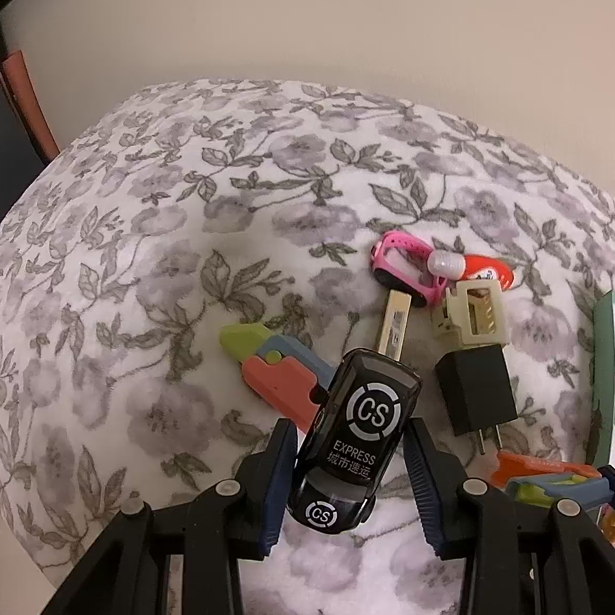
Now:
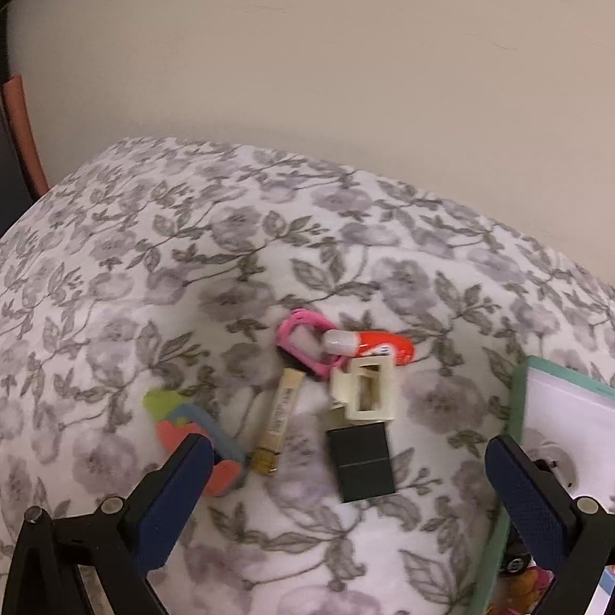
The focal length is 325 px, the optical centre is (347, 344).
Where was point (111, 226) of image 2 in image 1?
[151, 163]
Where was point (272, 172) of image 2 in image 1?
[327, 104]
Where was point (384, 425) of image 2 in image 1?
[501, 347]
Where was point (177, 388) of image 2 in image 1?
[258, 320]
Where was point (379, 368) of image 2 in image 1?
[486, 291]
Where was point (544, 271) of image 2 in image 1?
[605, 214]
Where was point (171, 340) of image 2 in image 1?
[244, 268]
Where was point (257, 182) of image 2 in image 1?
[313, 113]
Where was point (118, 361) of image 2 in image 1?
[178, 297]
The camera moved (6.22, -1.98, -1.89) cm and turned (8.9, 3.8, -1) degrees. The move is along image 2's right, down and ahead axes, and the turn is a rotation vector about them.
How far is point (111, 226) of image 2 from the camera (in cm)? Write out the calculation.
Same point in image 1: (151, 163)
Lens distortion: too large to triangulate
Depth ≈ 34.0 cm
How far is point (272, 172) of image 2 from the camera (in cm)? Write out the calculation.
Same point in image 1: (327, 104)
Lens distortion: too large to triangulate
Depth ≈ 42.0 cm
